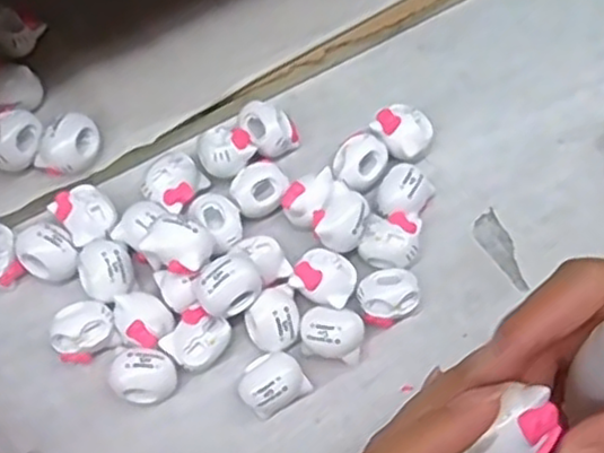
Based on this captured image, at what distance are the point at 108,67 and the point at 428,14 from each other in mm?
147

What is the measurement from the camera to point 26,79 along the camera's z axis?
1.085 feet

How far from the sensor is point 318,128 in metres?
0.349

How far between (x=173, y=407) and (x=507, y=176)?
177 mm

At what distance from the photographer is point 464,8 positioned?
1.211 feet

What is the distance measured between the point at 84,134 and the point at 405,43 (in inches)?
6.04

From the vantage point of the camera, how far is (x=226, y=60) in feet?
1.139

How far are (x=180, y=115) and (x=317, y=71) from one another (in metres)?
0.066

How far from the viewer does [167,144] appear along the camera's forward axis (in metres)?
0.336

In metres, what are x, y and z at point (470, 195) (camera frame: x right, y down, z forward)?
(0.075, -0.013, 0.334)

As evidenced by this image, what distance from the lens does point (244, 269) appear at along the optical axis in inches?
11.35

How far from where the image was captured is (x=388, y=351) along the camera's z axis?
309mm

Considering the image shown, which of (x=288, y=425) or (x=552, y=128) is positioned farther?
(x=552, y=128)

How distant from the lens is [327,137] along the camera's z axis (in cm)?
34.6

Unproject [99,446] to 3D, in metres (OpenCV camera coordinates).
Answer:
(-0.080, 0.088, 0.299)

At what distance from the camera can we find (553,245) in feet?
1.063

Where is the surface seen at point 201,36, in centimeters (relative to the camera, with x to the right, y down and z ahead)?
(-4.4, -8.4, 35.3)

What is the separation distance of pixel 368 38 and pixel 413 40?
2.4cm

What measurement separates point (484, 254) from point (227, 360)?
0.390ft

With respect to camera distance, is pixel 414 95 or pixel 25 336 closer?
pixel 25 336
